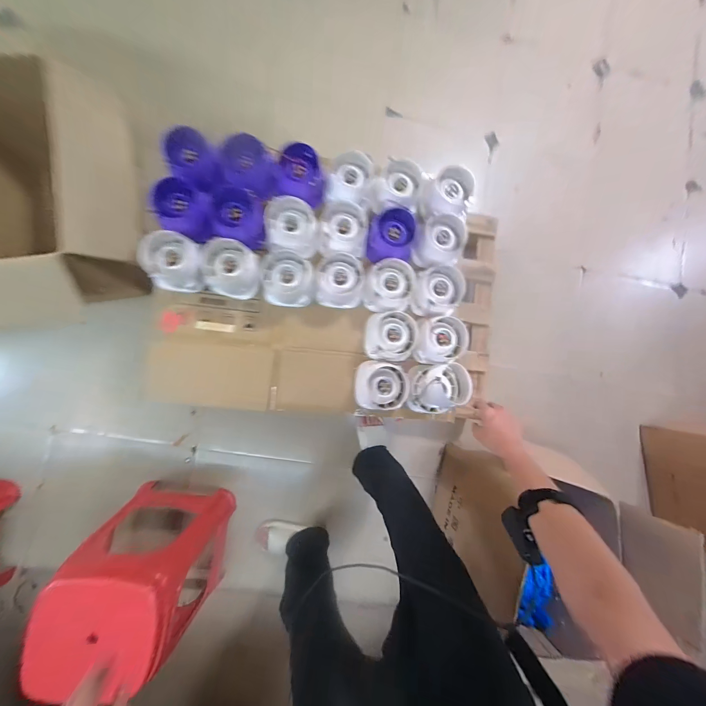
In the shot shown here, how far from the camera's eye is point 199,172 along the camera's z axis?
2.486 ft

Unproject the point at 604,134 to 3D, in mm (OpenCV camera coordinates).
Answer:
(1134, -986, 1363)

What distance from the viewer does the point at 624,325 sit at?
4.558 feet

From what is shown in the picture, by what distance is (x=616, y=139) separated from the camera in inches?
53.58

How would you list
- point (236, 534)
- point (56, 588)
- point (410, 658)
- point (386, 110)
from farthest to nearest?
point (386, 110), point (236, 534), point (56, 588), point (410, 658)

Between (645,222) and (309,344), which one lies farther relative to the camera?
(645,222)

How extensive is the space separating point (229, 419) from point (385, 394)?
0.654 meters

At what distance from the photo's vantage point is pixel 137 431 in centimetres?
116.0

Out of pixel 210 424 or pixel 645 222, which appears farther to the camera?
pixel 645 222

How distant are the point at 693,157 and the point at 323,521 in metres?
2.271

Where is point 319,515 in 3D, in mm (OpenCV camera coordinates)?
(-125, 608, 1127)

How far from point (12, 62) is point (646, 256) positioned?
7.917 feet

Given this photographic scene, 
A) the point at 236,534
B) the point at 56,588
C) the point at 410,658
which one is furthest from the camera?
the point at 236,534

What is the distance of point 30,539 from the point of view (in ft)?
3.507

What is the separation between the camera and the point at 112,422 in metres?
1.134

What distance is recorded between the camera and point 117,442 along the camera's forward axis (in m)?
1.142

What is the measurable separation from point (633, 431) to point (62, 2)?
3045 mm

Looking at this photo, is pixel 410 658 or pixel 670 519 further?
pixel 670 519

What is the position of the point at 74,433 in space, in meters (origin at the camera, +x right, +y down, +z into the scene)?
(-0.999, 0.288, 1.082)

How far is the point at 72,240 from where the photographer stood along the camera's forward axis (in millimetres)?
767

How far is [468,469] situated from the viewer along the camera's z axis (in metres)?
1.003

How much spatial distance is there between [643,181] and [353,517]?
6.262 feet

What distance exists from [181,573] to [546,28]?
237.0 cm
